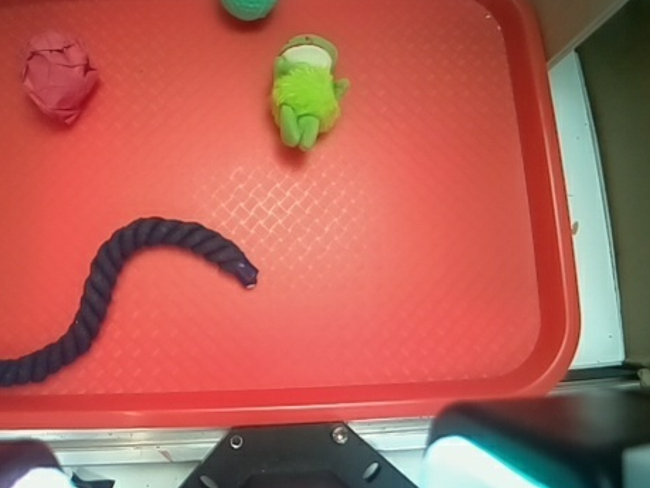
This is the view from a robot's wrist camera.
* **more distant: pixel [167, 169] or pixel [568, 183]:** Pixel [568, 183]
* **range offset pixel [483, 12] behind pixel [186, 126]:** 52 mm
* **pixel [629, 142] depth (from camera):** 322 mm
* **pixel [589, 289] camera range:** 327 mm
* **pixel [350, 398] distance to camera:** 271 mm
